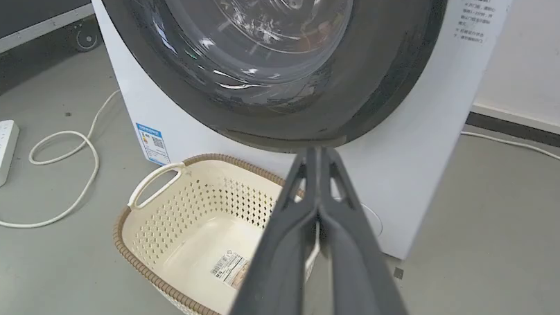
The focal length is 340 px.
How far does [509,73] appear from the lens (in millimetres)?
809

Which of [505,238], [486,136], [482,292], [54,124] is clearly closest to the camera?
[482,292]

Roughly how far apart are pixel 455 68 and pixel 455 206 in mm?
481

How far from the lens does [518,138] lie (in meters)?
0.89

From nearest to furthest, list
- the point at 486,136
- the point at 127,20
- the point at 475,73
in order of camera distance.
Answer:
the point at 475,73 → the point at 127,20 → the point at 486,136

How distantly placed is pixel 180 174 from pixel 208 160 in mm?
54

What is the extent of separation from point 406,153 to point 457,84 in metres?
0.12

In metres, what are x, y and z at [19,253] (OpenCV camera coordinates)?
(-0.500, 0.185, 0.691)

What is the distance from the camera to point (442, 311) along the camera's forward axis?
57.9cm

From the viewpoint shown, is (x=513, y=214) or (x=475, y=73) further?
(x=513, y=214)

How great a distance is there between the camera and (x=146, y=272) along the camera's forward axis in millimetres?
480

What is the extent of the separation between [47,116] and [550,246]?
1.33m

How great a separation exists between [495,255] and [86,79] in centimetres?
129.5

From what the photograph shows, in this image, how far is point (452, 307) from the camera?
0.58m

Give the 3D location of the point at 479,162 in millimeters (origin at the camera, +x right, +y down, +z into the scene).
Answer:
(519, 14, 841)

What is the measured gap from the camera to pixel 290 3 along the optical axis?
44.4 cm

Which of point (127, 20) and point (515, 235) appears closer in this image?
point (127, 20)

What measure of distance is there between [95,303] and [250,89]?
0.46 meters

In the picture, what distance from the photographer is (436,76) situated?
375 mm

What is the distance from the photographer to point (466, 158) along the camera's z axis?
853 millimetres

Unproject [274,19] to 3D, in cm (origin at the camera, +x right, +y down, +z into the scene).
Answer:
(-0.7, -19.6, 47.2)

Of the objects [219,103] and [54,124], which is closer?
[219,103]

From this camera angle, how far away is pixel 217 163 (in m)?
0.65
